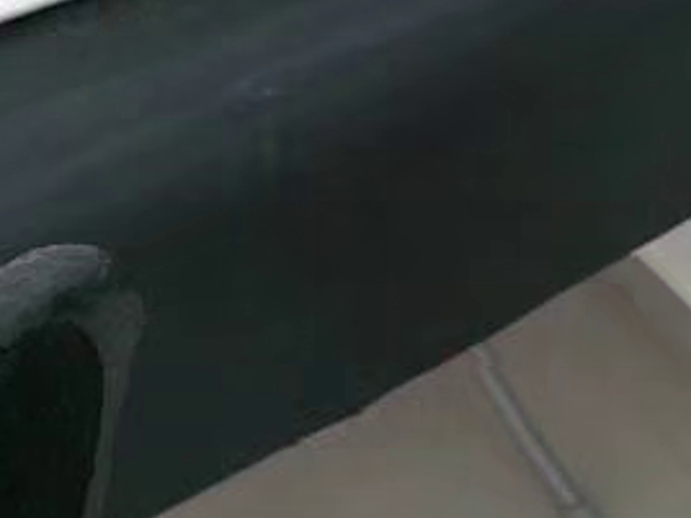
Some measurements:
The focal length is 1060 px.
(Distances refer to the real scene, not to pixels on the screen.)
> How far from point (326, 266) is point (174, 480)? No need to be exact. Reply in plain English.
It comes to 63 millimeters.
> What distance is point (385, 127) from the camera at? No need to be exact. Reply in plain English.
About 234 millimeters from the camera.
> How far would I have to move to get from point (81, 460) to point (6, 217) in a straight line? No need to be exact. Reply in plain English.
Close to 134 millimeters.
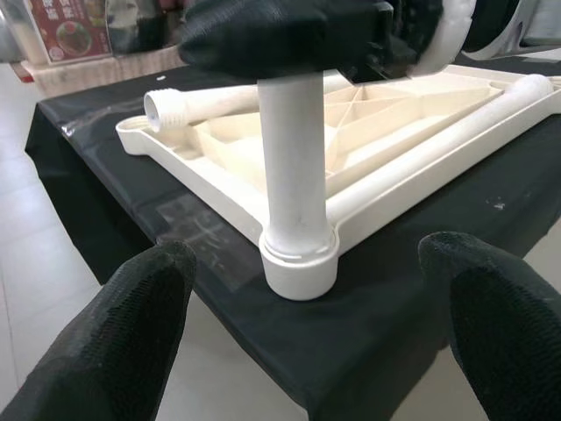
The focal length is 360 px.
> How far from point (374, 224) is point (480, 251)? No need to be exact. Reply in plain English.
It comes to 189 millimeters.
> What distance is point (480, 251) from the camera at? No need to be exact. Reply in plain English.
About 81 millimeters from the camera.
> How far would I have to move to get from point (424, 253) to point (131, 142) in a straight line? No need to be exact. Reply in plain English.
Close to 403 millimeters.
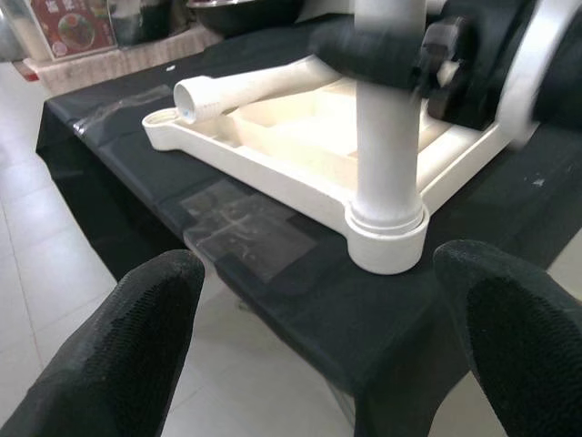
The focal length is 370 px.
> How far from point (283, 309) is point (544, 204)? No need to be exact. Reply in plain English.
It comes to 223 millimeters.
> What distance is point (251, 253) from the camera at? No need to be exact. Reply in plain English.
About 281 millimeters from the camera.
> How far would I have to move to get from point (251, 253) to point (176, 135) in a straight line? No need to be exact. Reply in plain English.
Close to 200 millimeters.
